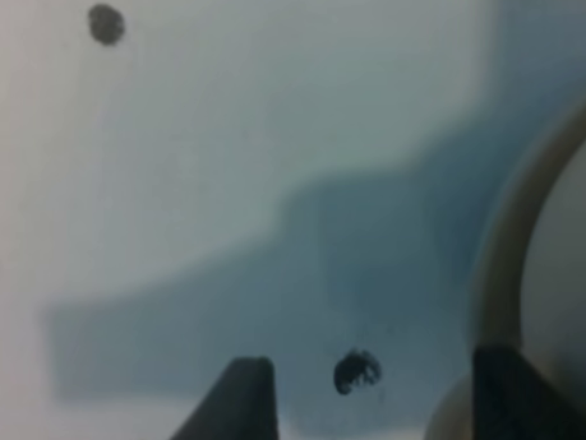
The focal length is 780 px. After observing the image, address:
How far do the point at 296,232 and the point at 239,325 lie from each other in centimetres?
2.2

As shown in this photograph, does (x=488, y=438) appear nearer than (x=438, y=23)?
Yes

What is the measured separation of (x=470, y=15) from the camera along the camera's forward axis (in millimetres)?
143

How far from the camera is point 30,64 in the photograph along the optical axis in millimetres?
134

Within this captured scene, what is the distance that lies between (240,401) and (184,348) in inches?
2.10

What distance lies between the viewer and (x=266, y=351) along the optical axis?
6.21 inches

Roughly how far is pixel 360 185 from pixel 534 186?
33 mm

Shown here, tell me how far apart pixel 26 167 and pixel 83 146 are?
1.0 cm

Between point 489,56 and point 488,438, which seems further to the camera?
point 489,56

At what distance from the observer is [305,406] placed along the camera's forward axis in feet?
0.536

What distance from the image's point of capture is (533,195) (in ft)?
0.482

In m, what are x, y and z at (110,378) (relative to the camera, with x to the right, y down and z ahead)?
(-0.035, 0.030, 0.154)

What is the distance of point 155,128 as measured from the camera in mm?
140

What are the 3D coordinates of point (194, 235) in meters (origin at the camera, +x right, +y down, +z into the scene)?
(-0.018, 0.003, 0.148)

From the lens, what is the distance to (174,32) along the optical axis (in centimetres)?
13.5

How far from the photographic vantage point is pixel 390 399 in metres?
0.166

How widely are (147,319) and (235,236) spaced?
0.076 feet

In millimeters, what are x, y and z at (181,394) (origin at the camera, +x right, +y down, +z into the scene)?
(-22, 35, 158)

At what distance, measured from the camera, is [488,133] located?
0.493 ft

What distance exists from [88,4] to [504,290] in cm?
9.2
